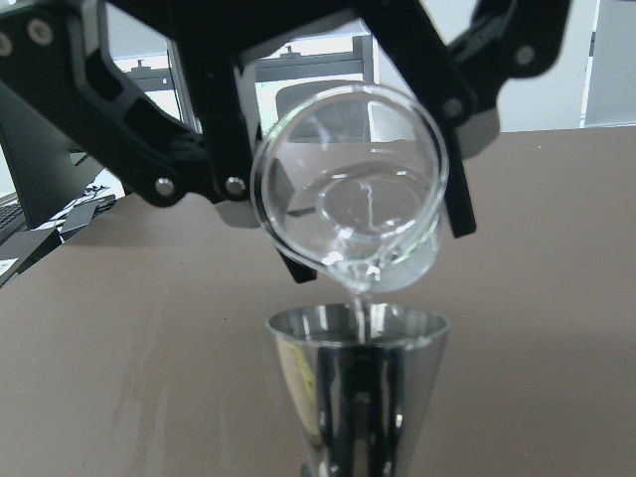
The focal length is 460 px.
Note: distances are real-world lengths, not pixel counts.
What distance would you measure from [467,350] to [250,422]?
0.209 metres

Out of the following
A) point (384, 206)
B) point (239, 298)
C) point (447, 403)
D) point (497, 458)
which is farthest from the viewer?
point (239, 298)

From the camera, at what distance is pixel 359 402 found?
104 millimetres

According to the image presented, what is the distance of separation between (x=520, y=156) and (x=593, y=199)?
0.834ft

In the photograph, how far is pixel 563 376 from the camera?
394 mm

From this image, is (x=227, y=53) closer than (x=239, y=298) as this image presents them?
Yes

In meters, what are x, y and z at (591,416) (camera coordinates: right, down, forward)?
(0.210, 0.135, 0.354)

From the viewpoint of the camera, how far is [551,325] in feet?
1.498

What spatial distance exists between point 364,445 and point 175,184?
0.079 meters

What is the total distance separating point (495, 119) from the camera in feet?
0.379

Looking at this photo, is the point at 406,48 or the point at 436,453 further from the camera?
the point at 436,453

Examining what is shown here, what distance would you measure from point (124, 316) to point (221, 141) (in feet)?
1.605

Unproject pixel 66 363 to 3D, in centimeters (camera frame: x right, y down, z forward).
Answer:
(-25.8, 12.5, 47.1)

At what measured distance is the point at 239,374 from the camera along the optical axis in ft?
1.423

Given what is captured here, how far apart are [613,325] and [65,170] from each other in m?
0.873

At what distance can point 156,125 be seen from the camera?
121 millimetres

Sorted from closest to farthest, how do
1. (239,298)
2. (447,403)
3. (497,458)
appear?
(497,458) < (447,403) < (239,298)

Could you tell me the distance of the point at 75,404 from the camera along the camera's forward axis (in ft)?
1.363

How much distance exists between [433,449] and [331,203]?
0.942 feet

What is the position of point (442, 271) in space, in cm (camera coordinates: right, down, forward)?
(15.2, 3.7, 56.7)

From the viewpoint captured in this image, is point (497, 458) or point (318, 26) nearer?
point (318, 26)

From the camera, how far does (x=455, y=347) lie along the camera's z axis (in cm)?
43.9

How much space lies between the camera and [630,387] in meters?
0.376
